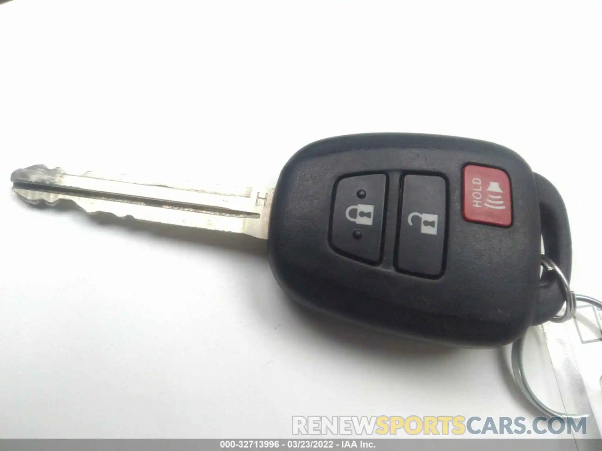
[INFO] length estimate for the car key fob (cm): 4.9
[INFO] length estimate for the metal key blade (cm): 5.1
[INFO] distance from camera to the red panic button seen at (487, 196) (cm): 8.9
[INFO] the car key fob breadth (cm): 3.3
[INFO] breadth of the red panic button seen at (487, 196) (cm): 0.8
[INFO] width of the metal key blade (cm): 0.7
